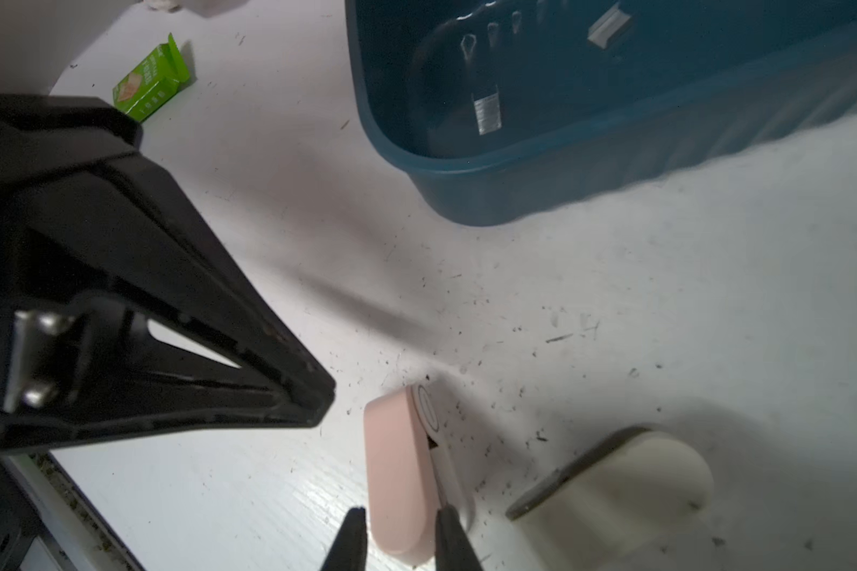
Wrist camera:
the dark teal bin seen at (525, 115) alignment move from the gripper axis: 70 millimeters to the right; 91 millimeters up
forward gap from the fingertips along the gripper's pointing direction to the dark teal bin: 157 millimeters
